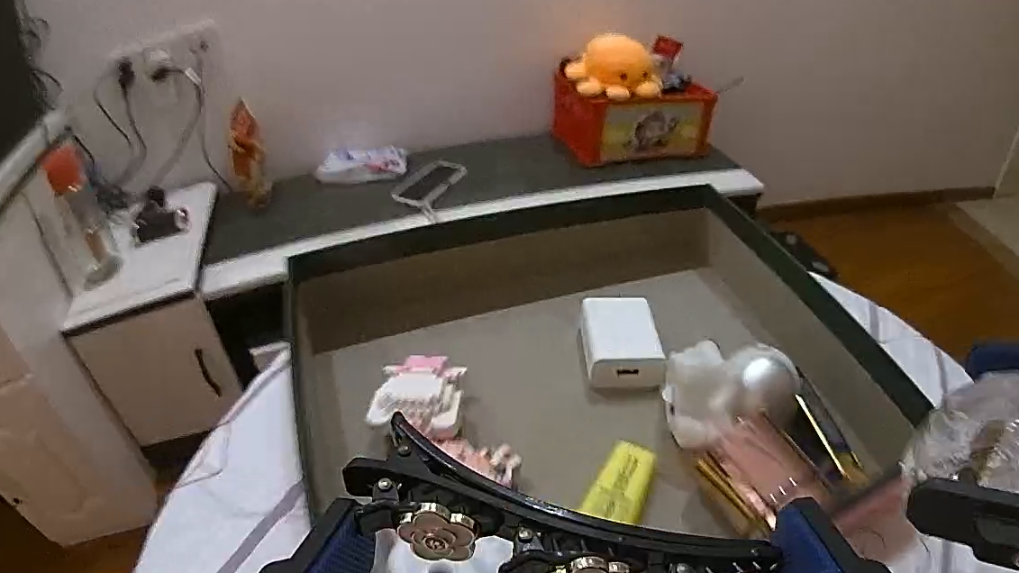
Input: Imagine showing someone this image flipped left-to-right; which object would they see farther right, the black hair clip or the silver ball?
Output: the black hair clip
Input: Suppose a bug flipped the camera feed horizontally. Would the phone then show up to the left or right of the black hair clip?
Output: right
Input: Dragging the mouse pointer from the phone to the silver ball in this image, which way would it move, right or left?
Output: right
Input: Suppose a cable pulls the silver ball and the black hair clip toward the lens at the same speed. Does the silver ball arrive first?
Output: no
